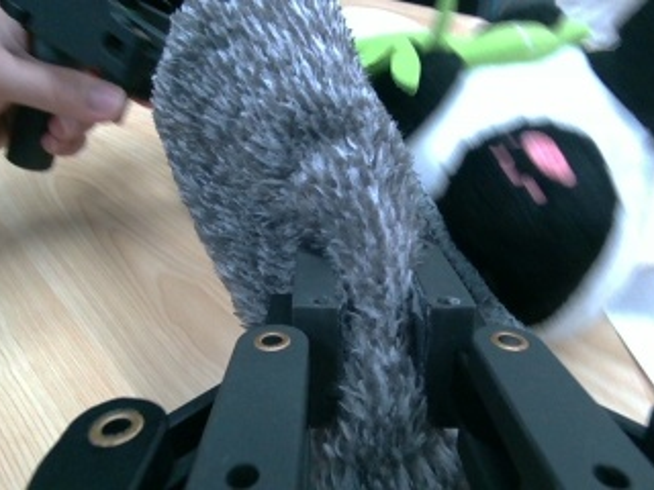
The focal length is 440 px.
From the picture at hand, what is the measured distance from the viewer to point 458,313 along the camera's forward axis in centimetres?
7.6

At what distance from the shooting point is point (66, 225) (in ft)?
0.929

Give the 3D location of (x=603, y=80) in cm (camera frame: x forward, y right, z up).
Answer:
(17.7, 11.2, 6.6)

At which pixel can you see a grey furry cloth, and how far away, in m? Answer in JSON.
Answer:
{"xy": [305, 174], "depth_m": 0.093}

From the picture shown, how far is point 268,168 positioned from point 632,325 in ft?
0.629

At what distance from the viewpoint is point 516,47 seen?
0.177 m

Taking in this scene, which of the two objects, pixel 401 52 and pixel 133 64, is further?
pixel 133 64

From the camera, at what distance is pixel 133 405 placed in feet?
0.201

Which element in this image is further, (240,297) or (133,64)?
(133,64)

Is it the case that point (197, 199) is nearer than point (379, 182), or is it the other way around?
point (379, 182)

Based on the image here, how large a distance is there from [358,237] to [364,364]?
2.4cm

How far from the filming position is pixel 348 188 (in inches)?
3.52

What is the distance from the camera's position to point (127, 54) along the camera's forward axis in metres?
0.181

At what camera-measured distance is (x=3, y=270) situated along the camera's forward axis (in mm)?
257

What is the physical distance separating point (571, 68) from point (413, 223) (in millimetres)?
132

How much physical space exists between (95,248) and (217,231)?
190mm

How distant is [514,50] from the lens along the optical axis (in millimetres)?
177

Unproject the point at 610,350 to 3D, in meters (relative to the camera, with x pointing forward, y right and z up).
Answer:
(0.193, 0.124, -0.046)
